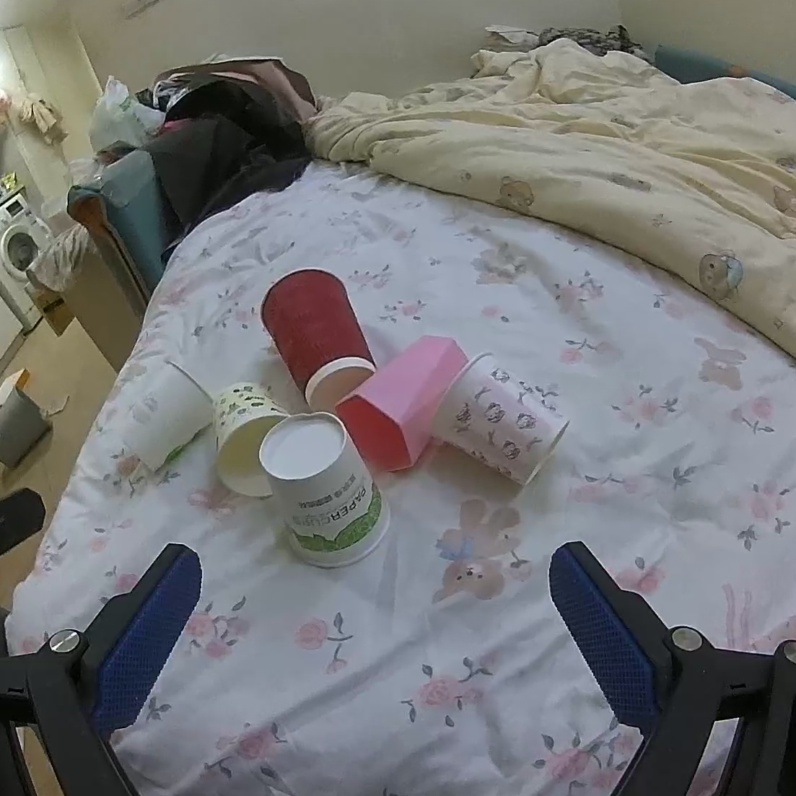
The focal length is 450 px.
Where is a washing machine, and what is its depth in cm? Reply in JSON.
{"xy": [17, 241], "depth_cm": 198.0}
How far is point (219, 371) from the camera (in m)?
0.438
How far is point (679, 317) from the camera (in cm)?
33.2
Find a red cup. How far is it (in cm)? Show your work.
Pixel: (306, 312)
Opposite edges: (281, 356), (355, 317)
Size in pixels = sqrt((355 - 281)^2 + (356 - 317)^2) = 84 px
Physical size ≈ 7.0 cm
Depth = focal length * physical size / size in pixels = 450 * 7.0 / 84 = 37.5 cm
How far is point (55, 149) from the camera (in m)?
2.079
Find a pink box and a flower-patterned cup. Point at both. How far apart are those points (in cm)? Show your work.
Pink box: at (390, 410), depth ≈ 27.9 cm
Flower-patterned cup: at (491, 416), depth ≈ 26.2 cm
Gap across the image ≈ 6.0 cm
Depth gap = 27.9 - 26.2 = 1.7 cm
Distance = sqrt(gap across the image^2 + depth gap^2) = sqrt(6.0^2 + 1.7^2) = 6.2 cm
